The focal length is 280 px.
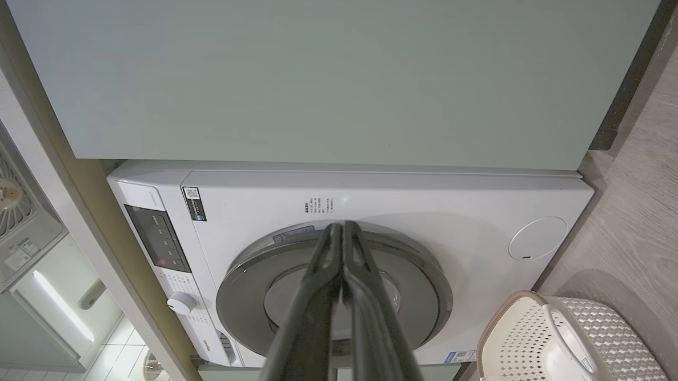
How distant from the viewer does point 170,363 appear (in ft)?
2.22

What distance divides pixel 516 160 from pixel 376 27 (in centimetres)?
29.5

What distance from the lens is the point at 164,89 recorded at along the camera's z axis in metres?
0.36

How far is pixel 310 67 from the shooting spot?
34.4 centimetres

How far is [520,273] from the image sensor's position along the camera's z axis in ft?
1.91

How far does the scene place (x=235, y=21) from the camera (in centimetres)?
31.5

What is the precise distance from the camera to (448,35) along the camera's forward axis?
13.02 inches

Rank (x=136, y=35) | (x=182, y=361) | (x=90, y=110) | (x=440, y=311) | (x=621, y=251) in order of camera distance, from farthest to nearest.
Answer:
(x=182, y=361) > (x=440, y=311) > (x=621, y=251) > (x=90, y=110) > (x=136, y=35)

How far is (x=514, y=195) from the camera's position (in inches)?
18.18

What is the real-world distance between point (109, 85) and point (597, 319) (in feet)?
2.56

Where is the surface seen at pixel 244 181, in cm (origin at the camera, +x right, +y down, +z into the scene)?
(-14.8, -1.4, 43.5)

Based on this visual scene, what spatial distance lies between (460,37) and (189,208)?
472 mm

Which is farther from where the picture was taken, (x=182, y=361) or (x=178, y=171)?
(x=182, y=361)

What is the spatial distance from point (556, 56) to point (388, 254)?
36.7 centimetres

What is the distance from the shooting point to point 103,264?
1.621 ft

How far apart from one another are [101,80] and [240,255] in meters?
0.33

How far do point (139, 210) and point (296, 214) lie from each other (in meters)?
0.28

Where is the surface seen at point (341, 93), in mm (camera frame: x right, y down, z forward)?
(2, -126, 363)

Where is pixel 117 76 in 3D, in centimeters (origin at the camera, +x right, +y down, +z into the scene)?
(-28.7, -14.8, 34.8)

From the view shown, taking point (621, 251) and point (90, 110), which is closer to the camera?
point (90, 110)

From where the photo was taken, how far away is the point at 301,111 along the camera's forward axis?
0.37m

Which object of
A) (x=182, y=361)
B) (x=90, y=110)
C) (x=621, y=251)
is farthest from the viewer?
(x=182, y=361)
